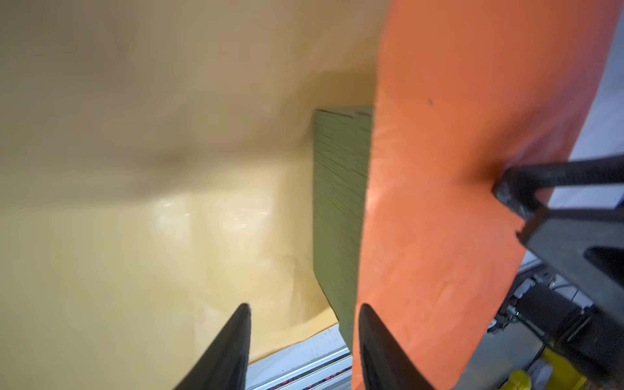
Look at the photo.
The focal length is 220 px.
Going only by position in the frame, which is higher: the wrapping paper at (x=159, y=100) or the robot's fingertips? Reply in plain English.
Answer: The wrapping paper at (x=159, y=100) is higher in the frame.
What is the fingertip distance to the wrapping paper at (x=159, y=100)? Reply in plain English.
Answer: The separation between the fingertips and the wrapping paper at (x=159, y=100) measures 0.121 m.
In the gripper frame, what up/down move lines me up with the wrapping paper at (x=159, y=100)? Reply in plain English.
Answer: In the gripper's own frame, the vertical correction needed to align with the wrapping paper at (x=159, y=100) is 0.077 m up.
